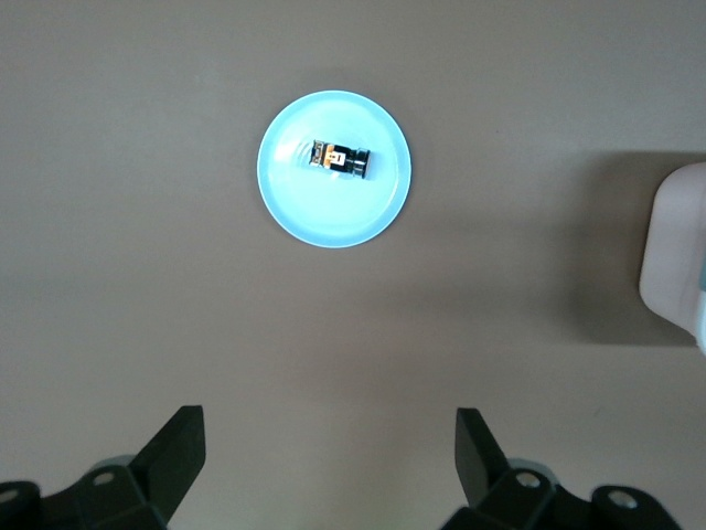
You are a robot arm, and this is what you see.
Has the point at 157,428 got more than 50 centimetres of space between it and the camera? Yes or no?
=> yes
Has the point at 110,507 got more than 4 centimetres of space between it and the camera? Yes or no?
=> yes
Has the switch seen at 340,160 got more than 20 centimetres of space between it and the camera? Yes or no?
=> yes
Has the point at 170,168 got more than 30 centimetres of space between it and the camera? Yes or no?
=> yes
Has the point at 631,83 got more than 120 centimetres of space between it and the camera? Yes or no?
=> no
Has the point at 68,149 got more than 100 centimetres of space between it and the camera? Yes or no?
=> no
